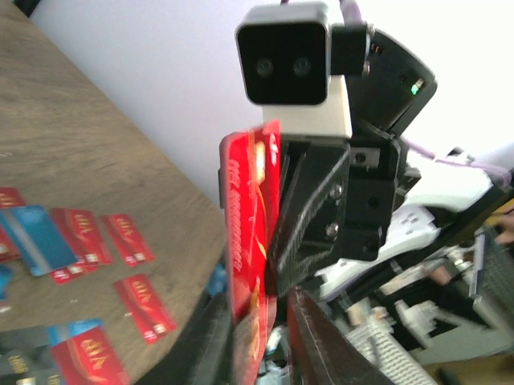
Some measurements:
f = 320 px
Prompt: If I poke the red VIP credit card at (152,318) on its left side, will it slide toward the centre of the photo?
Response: Yes.

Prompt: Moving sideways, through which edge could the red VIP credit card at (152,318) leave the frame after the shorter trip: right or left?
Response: Left.

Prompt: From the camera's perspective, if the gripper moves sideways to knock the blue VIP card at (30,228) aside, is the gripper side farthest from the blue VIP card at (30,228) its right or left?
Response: Right.

